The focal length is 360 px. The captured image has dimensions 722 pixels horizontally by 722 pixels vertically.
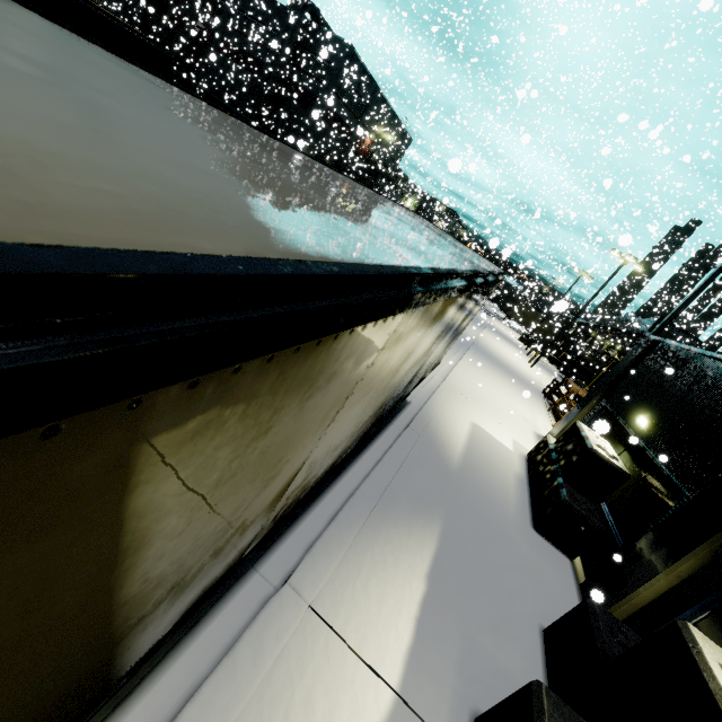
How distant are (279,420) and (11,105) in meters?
1.03

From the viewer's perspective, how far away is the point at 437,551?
217 inches

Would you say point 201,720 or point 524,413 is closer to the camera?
point 201,720

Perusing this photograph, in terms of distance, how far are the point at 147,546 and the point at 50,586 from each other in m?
0.32

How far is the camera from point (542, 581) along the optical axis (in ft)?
20.8

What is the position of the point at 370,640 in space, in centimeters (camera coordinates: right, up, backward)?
(10, -296, -383)

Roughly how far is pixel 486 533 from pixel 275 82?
155 feet

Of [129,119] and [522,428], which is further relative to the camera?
[522,428]

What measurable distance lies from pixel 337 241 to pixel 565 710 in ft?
14.9

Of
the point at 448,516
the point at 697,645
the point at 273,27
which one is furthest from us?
the point at 273,27

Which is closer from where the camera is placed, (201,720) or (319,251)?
(319,251)

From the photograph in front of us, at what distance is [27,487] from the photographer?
0.53m

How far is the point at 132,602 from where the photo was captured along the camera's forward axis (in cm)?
132

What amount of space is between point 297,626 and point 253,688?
0.62 metres

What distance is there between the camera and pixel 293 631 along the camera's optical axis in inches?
138

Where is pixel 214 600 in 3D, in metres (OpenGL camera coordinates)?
(-1.47, -2.41, -3.62)

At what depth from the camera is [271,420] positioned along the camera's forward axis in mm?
1254

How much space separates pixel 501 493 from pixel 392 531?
404cm

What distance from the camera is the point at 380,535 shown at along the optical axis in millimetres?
5137

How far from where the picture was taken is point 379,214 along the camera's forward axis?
318 centimetres

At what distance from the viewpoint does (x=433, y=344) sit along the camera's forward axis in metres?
4.62

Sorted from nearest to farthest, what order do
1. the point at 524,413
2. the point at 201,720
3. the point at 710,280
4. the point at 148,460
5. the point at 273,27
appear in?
the point at 148,460, the point at 201,720, the point at 710,280, the point at 524,413, the point at 273,27

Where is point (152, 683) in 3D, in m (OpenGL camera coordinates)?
(-1.66, -2.58, -2.89)
